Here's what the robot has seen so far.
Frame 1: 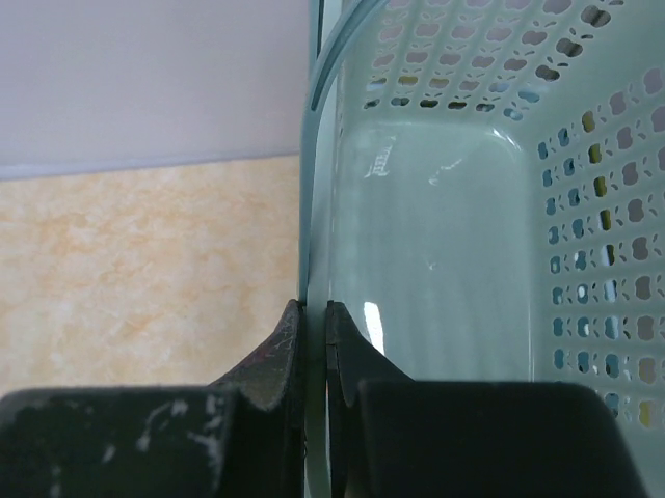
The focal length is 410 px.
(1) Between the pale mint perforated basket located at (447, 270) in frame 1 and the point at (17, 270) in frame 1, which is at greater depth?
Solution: point at (17, 270) in frame 1
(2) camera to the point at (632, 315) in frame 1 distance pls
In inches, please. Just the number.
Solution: 10
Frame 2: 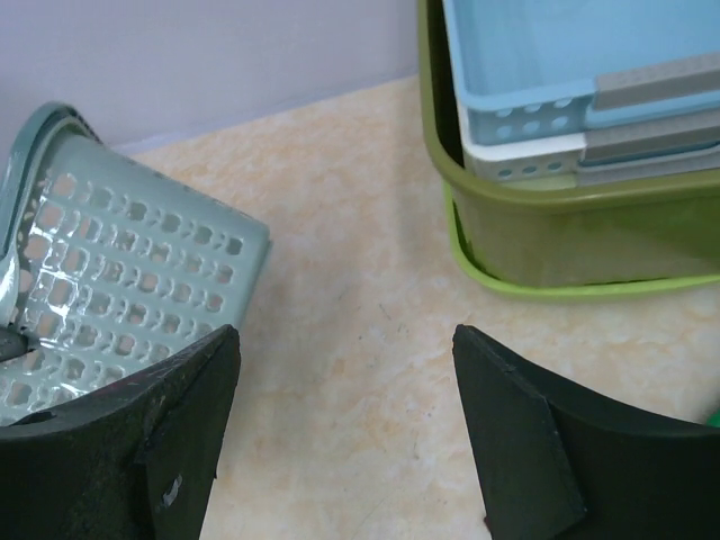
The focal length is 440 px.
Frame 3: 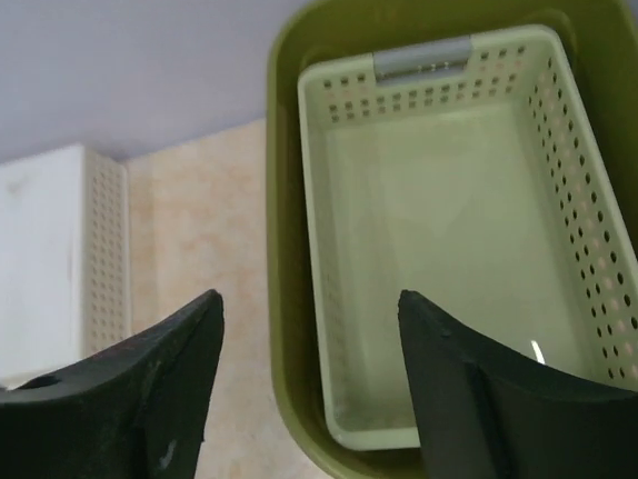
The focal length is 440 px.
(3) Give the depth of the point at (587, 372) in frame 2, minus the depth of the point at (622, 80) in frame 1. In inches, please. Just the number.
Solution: 6
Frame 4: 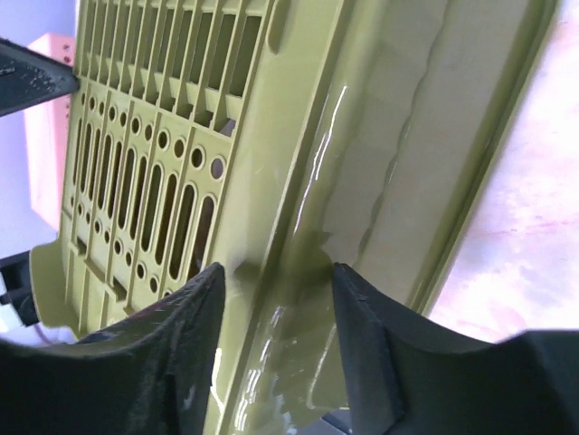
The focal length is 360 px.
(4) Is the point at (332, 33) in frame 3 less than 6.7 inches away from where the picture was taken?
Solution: No
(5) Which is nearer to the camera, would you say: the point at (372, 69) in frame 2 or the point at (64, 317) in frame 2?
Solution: point at (64, 317) in frame 2
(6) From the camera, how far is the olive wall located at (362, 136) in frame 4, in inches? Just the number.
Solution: 5
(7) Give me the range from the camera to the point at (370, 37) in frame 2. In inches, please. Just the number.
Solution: 24
